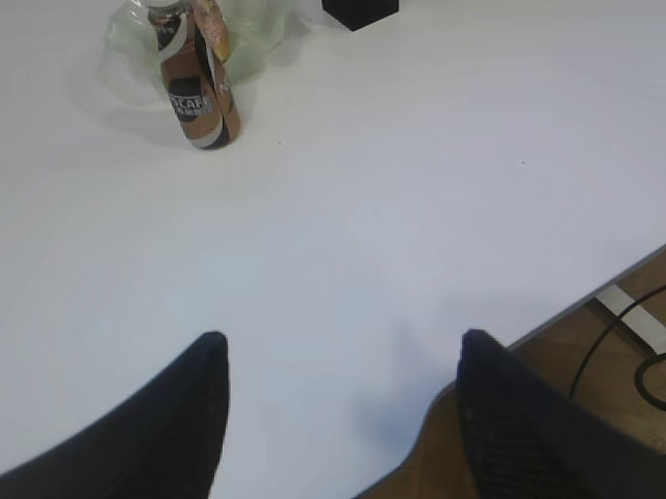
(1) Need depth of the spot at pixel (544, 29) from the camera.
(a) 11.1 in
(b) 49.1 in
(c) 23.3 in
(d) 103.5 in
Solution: c
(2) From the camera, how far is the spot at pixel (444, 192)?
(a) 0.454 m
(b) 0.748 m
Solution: a
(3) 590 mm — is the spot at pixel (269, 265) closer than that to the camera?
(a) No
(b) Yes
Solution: b
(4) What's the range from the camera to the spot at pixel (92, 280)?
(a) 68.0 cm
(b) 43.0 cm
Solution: b
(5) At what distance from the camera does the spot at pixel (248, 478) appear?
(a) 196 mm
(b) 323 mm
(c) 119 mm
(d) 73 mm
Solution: b
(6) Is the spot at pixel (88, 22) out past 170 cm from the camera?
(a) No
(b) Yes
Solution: a
